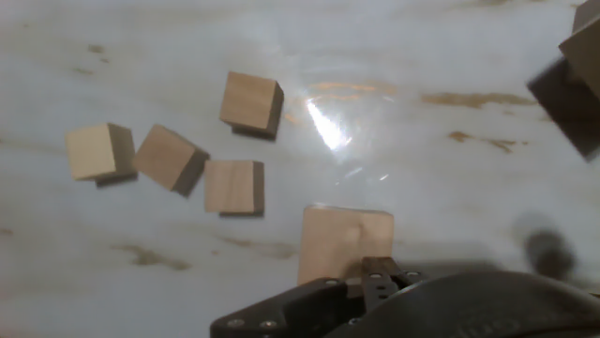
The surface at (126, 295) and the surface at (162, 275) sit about 2.8 cm from each other.
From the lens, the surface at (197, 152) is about 26.1 cm away.
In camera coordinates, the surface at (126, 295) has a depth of 28.4 cm.
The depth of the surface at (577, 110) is 26.4 cm.
